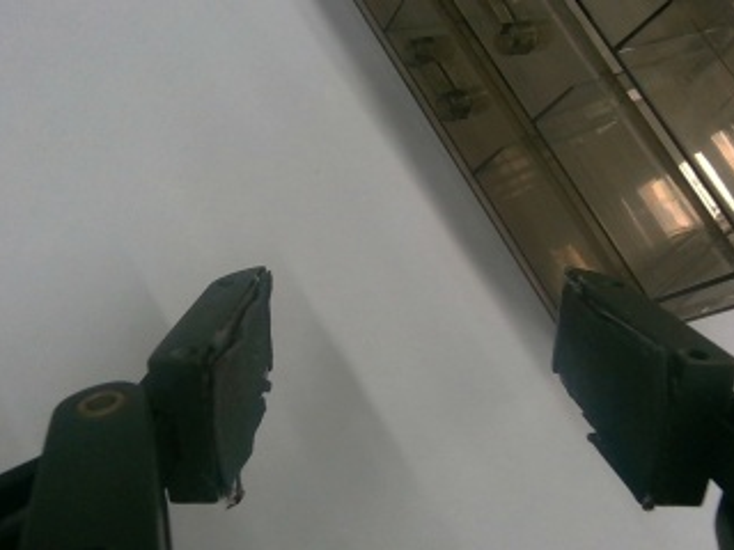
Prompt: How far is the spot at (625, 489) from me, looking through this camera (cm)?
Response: about 18.1cm

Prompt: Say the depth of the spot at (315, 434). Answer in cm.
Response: about 14.2cm

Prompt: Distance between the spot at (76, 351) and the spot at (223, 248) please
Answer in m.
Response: about 0.048m

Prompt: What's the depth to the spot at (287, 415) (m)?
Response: about 0.141m

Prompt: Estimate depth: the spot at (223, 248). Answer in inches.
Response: about 5.9in

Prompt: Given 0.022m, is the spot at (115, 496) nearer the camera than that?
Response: no

